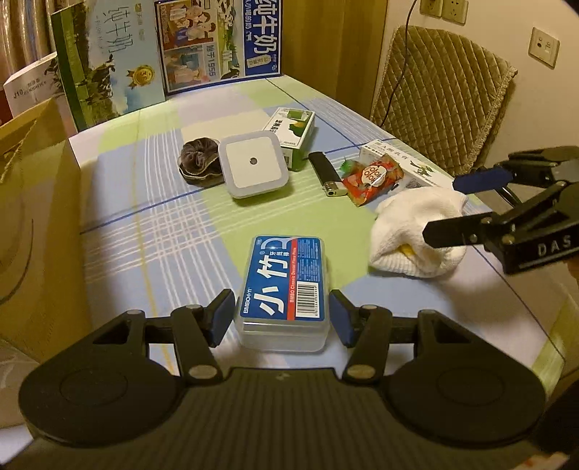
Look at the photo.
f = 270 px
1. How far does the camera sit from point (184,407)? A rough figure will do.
about 5 centimeters
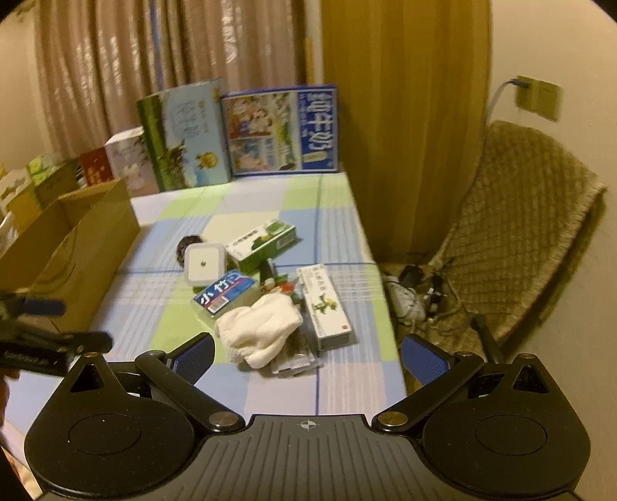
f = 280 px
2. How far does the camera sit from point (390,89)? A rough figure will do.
about 65 centimeters
